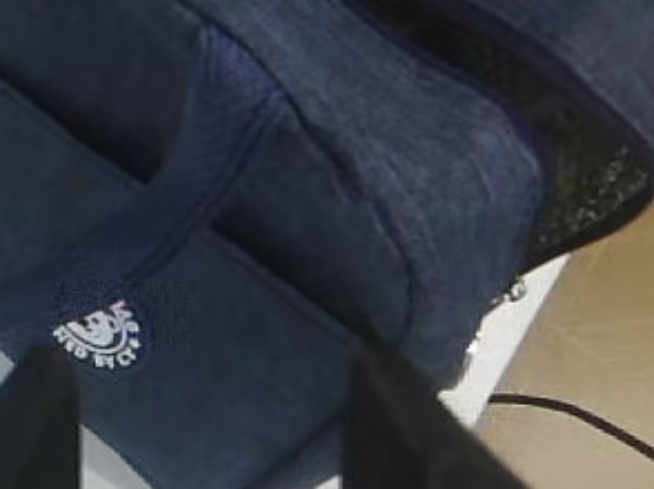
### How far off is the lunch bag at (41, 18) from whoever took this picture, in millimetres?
193mm

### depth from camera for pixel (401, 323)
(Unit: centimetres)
18.4cm

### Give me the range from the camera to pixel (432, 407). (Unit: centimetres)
10.7cm

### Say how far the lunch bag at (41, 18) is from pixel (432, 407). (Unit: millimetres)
120mm

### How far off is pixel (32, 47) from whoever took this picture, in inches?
7.8in

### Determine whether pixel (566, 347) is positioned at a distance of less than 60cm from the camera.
No

